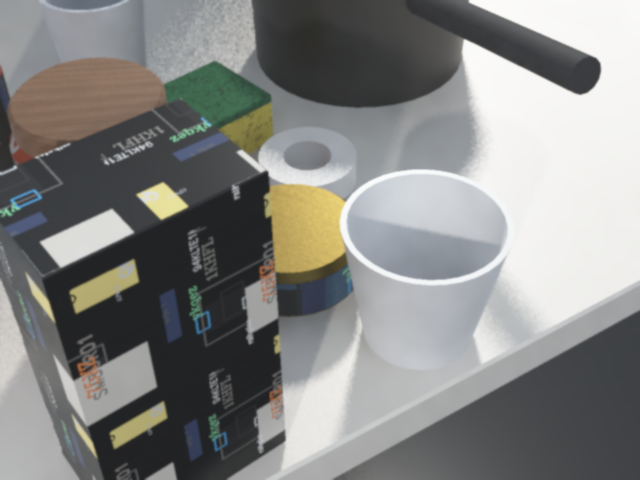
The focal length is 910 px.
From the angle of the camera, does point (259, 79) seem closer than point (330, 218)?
No

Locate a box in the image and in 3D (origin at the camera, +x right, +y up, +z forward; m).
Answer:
[148,298], at (-0.063, -0.022, 0.334)

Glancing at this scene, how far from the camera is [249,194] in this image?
1.110ft

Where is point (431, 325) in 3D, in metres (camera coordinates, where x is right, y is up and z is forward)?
(0.056, -0.043, 0.453)

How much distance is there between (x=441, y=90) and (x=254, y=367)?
1.159 ft

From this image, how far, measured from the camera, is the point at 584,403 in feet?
5.12

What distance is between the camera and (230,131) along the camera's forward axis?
60.3 cm

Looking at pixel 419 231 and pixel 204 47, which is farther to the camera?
pixel 204 47

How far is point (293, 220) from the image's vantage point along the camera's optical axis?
0.53m

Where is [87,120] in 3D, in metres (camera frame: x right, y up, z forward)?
(-0.107, 0.055, 0.417)

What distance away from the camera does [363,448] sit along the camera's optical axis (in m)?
0.47

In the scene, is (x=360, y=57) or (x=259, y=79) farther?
(x=259, y=79)

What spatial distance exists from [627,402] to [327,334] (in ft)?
3.93

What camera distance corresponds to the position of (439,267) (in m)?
0.52

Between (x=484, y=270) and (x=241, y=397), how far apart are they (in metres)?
0.13

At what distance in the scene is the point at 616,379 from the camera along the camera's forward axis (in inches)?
62.87

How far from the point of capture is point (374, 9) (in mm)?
615

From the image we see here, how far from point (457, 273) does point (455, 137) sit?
0.532 feet
